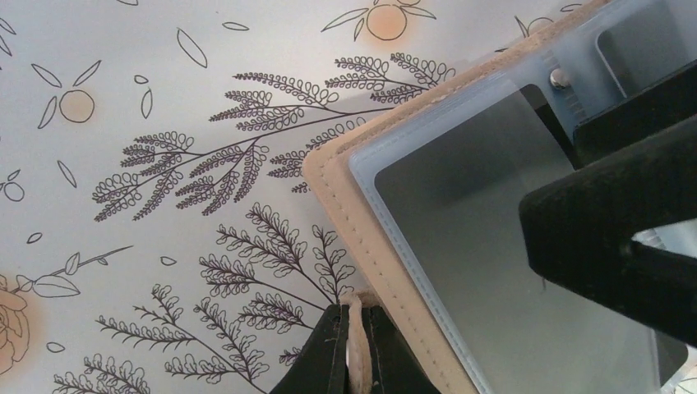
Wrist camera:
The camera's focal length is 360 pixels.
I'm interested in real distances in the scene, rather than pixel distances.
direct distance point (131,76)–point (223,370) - 3.3 in
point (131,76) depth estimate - 3.8 in
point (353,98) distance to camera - 4.0 in
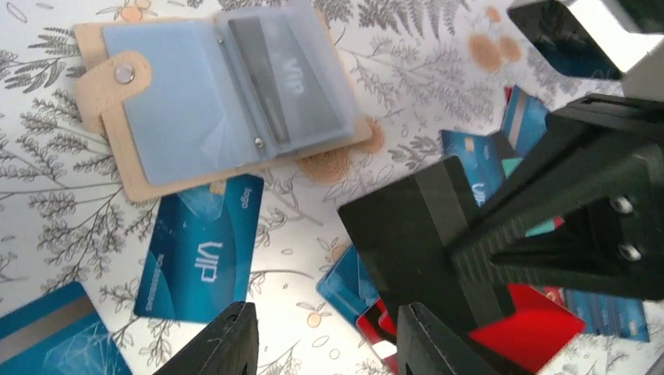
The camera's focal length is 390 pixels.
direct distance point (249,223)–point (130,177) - 2.6 in
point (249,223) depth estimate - 8.6 in
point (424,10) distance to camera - 13.5 in
